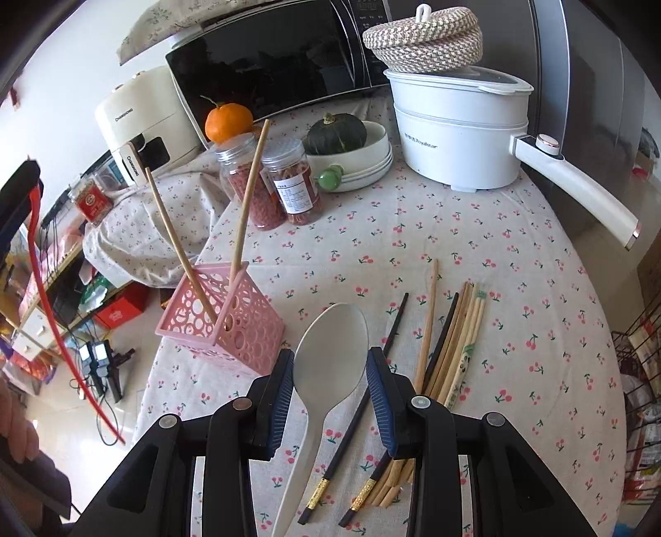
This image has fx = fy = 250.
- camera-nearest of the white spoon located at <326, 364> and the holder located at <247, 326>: The white spoon.
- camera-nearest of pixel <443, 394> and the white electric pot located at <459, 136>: Pixel <443, 394>.
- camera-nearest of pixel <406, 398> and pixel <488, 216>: Pixel <406, 398>.
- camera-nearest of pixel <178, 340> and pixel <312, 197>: Pixel <178, 340>.
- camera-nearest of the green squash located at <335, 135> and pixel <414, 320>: Pixel <414, 320>.
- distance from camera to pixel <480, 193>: 325 mm.
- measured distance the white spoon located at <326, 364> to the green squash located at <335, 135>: 340 mm.
